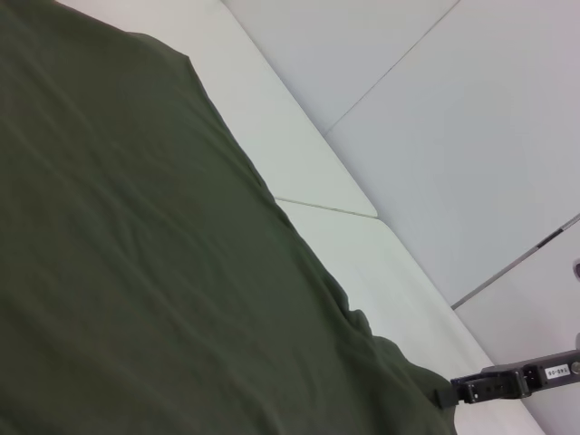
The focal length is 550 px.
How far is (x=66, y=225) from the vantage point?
14.29 inches

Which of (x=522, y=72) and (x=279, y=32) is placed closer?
(x=522, y=72)

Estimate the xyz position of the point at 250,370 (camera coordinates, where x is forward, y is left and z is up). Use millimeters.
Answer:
(397, 24, -107)

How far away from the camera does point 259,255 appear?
51.9cm

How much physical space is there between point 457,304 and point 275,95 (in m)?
0.447

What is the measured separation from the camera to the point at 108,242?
38.1 centimetres

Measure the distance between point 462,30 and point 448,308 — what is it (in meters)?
0.428

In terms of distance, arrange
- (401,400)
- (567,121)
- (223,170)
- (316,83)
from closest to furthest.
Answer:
(401,400)
(223,170)
(567,121)
(316,83)

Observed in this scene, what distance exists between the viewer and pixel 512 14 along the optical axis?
0.820m

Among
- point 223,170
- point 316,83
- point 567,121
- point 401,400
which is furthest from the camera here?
point 316,83

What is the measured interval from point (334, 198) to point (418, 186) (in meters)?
0.166

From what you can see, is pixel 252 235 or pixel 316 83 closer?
pixel 252 235

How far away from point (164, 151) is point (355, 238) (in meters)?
0.328

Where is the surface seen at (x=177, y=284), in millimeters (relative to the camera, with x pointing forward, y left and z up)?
(405, 78, -46)

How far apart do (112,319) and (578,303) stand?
0.658 meters

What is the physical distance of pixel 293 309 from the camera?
49.6 cm

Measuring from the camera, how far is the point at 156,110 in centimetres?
56.4

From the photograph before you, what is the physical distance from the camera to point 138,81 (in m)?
0.576

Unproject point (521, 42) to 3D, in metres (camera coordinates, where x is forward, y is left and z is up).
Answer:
(0.811, -0.346, 0.260)

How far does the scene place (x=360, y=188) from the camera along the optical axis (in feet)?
3.095

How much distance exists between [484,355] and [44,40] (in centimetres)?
69.2

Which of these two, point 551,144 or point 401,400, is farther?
point 551,144

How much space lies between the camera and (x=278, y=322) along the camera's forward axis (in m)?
0.465
